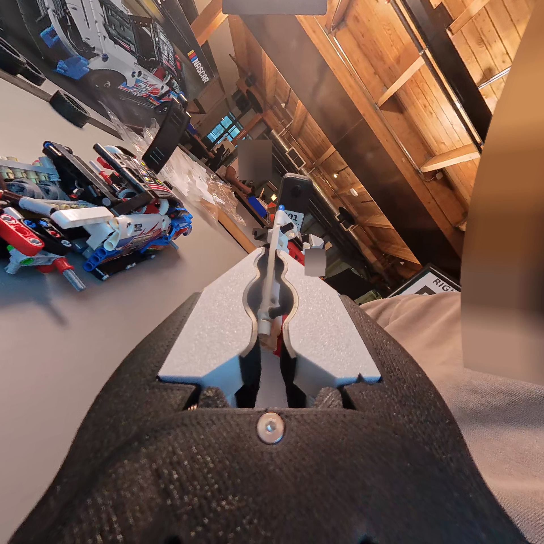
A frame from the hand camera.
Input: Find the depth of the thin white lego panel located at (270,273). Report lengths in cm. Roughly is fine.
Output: 13 centimetres
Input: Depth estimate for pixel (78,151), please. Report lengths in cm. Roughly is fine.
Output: 30 centimetres
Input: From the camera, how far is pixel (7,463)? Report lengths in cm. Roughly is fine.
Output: 8 centimetres
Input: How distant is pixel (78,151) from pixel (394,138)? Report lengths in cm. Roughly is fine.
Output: 445 centimetres
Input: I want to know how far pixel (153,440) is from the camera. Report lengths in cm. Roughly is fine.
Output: 5 centimetres
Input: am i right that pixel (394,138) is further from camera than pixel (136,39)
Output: yes
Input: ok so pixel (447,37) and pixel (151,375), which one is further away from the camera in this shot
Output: pixel (447,37)
